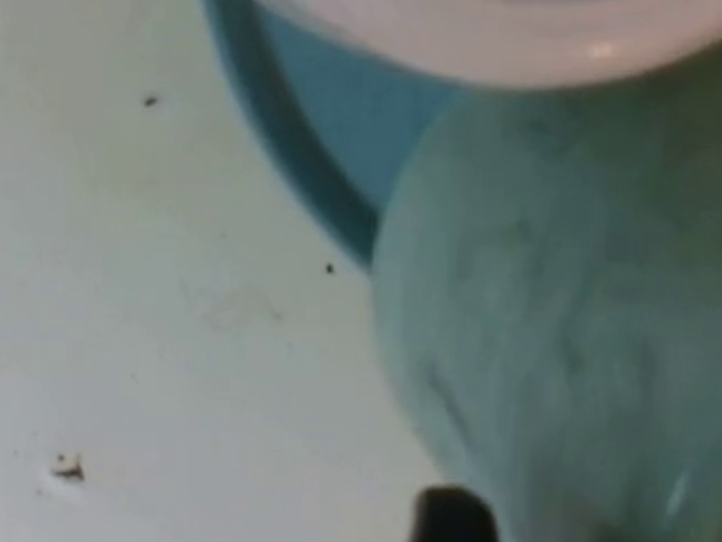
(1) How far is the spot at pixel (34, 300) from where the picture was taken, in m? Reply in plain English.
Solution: The spot at pixel (34, 300) sits about 0.261 meters away.
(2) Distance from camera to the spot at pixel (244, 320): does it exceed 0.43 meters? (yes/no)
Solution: No.
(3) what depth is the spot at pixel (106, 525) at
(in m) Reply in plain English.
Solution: Its depth is about 0.274 meters.
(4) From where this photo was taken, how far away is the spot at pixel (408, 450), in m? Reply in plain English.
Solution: Estimated at 0.269 meters.
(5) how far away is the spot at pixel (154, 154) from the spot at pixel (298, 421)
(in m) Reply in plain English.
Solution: Estimated: 0.059 meters.
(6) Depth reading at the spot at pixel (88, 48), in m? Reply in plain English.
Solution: It's roughly 0.248 meters from the lens.
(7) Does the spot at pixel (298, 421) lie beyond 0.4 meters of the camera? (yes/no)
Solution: No.
